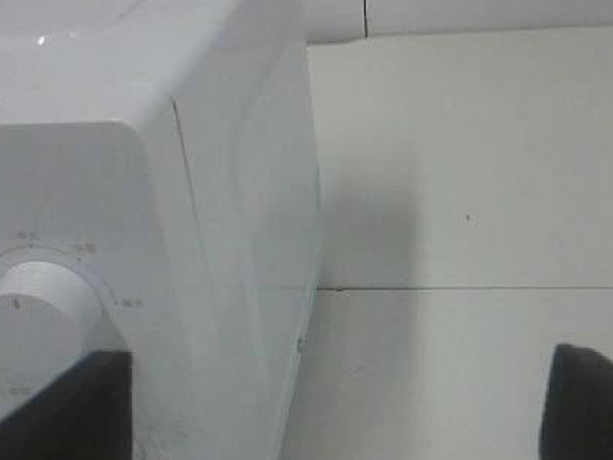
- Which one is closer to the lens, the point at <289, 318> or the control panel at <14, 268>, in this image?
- the control panel at <14, 268>
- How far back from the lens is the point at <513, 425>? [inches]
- 17.3 inches
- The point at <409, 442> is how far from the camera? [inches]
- 17.2 inches
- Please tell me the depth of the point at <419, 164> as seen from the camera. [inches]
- 28.6 inches
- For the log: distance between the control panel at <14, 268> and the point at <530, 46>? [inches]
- 34.5 inches
